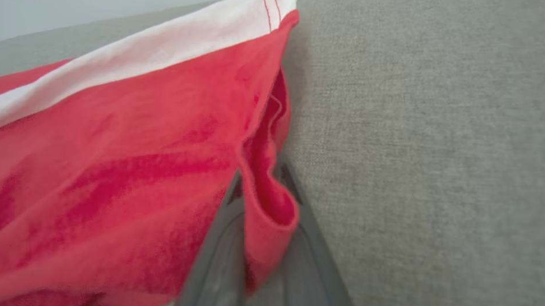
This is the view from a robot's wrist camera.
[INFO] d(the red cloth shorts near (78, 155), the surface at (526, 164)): 175 millimetres.
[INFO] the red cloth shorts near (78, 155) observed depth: 131 millimetres.
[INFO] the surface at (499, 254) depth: 72 millimetres.
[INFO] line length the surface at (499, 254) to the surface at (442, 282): 17 millimetres.
